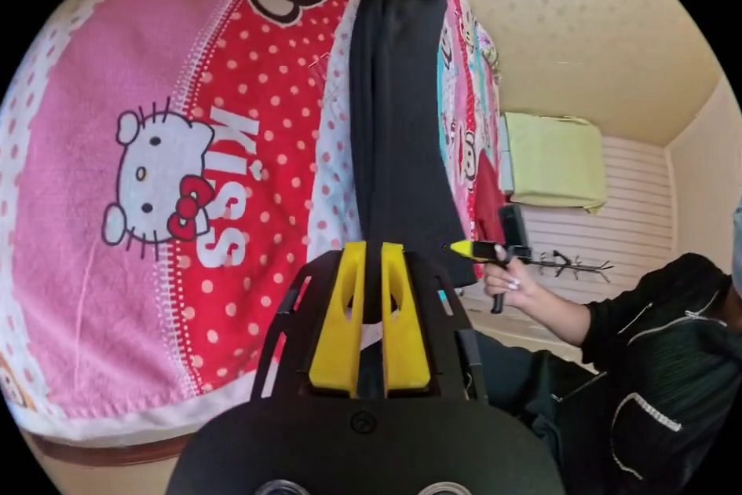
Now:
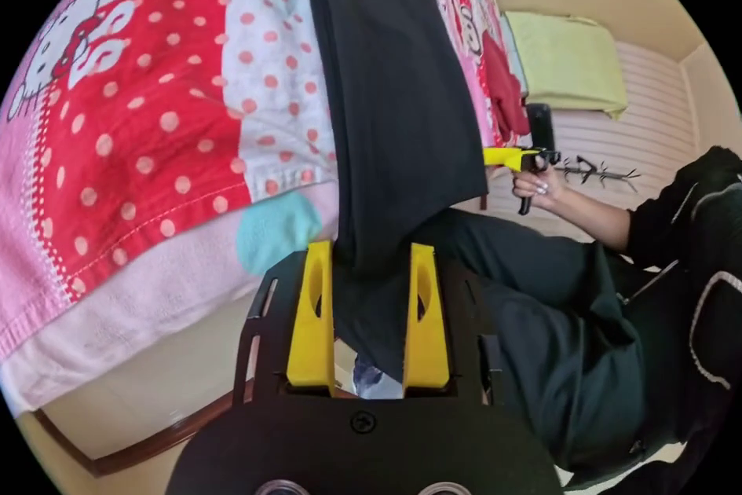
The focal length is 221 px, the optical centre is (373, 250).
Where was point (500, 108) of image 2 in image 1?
[482, 226]
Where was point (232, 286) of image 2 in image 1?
hidden
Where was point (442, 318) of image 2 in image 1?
moved
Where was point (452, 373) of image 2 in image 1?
on the gripper
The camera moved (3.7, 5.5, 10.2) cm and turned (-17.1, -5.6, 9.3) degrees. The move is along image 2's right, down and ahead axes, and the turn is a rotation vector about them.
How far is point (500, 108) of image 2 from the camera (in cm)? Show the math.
In image 1: (482, 226)
Lens distortion: too large to triangulate
Depth ≈ 43.8 cm
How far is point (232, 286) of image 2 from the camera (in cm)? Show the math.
In image 1: hidden, so can't triangulate
Depth ≈ 10.8 cm
